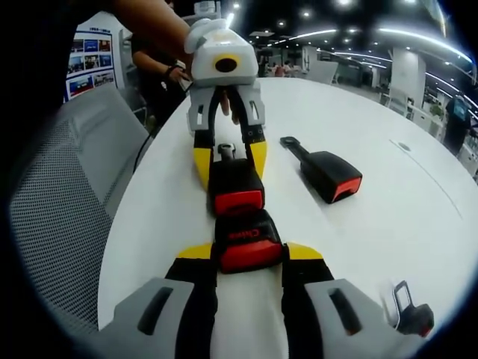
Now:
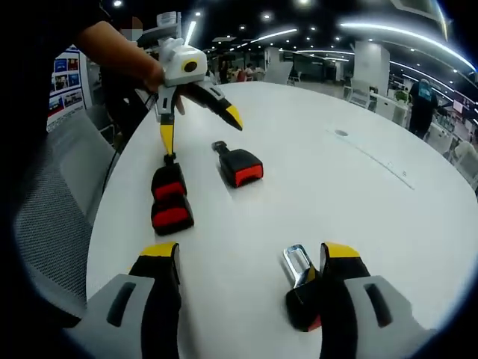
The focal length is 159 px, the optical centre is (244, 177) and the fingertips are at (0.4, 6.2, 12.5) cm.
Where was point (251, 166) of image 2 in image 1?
[351, 178]
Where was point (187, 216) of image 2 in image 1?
[281, 249]
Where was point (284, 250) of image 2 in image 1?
[394, 287]
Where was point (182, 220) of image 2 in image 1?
[277, 257]
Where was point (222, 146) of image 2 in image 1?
[294, 143]
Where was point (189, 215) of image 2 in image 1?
[281, 246]
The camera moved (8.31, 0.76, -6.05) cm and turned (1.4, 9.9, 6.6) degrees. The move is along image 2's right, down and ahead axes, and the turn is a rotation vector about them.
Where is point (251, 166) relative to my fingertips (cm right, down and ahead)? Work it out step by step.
In image 1: (351, 178)
Lens distortion: too large to triangulate
Estimated depth ≈ 22.7 cm
Right of the camera = (x - centre x) · depth / focal length = (251 - 244) · 22.7 / 159 = 1.0 cm
Down from the camera = (y - centre y) · depth / focal length = (166 - 177) · 22.7 / 159 = -1.6 cm
From the fingertips = (right, down, depth) - fingertips = (1.0, -1.6, 22.7) - (0.4, 6.2, 12.5) = (0.6, -7.8, 10.2) cm
Between the fingers? no
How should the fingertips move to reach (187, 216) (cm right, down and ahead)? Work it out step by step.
In image 1: (281, 249)
Lens distortion: too large to triangulate
Estimated depth ≈ 17.3 cm
Right of the camera ≈ -6.7 cm
Down from the camera ≈ 4.6 cm
From the fingertips = (right, down, depth) - fingertips = (-6.7, 4.6, 17.3) - (0.4, 6.2, 12.5) = (-7.1, -1.6, 4.8) cm
Between the fingers? no
